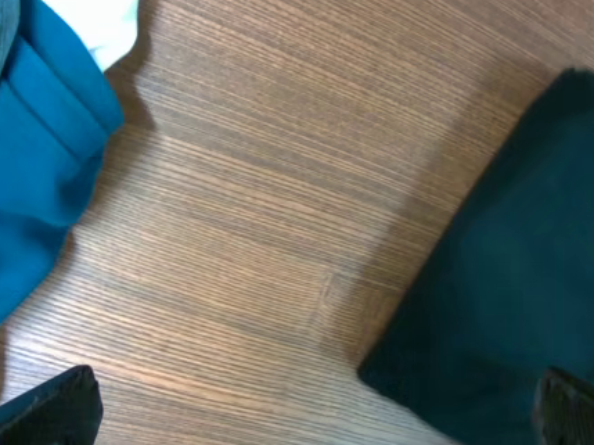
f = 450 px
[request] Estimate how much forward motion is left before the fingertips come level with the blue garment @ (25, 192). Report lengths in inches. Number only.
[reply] 4.2
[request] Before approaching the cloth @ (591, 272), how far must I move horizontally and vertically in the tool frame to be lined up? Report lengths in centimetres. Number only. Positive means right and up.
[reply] [+19.7, -9.8]
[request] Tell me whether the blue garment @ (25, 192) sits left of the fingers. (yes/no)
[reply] yes
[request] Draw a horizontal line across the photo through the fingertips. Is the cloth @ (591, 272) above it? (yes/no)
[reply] yes
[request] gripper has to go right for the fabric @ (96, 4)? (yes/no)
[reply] no
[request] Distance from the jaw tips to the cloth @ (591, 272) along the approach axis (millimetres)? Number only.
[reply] 207
